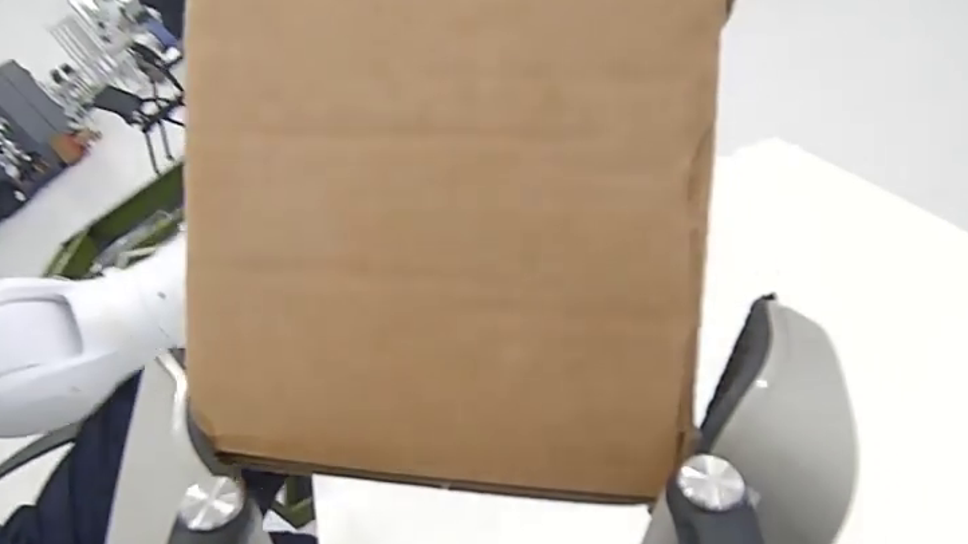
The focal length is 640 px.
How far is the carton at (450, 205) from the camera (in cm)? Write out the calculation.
True size ≈ 7.8 cm
Opposite edges: (188, 200), (708, 211)
Size in the image = sqrt((708 - 188)^2 + (211 - 200)^2) = 520 px
Depth = focal length * true size / size in the image = 640 * 7.8 / 520 = 9.6 cm
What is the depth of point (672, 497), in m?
0.08
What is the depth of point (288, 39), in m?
0.09
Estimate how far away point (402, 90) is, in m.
0.09
